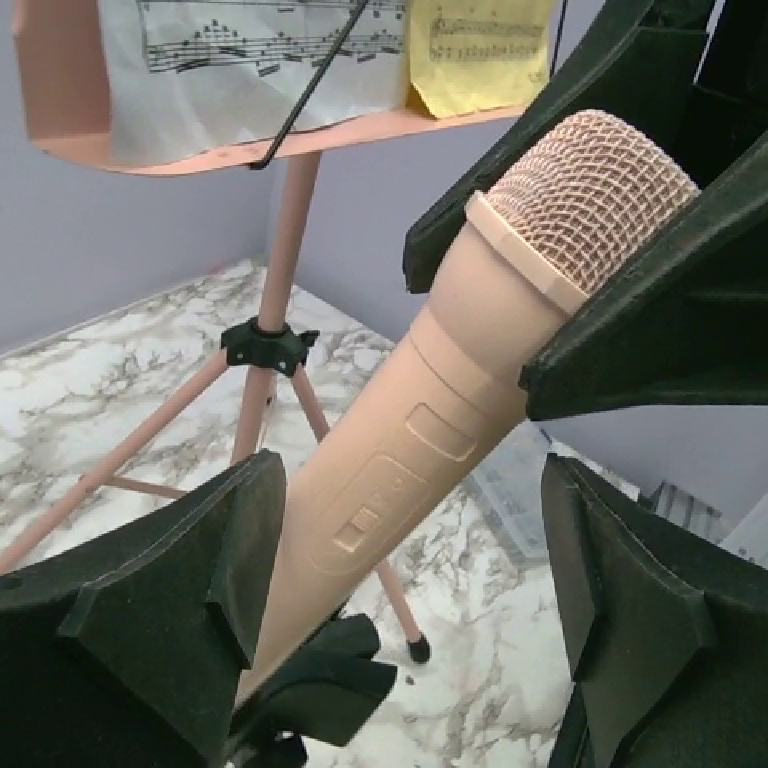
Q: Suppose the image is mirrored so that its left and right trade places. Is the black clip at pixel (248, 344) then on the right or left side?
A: right
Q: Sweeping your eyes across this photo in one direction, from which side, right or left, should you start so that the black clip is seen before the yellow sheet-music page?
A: left
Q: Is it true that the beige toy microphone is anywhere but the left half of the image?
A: yes
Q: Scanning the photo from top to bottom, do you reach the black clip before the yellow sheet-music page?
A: no
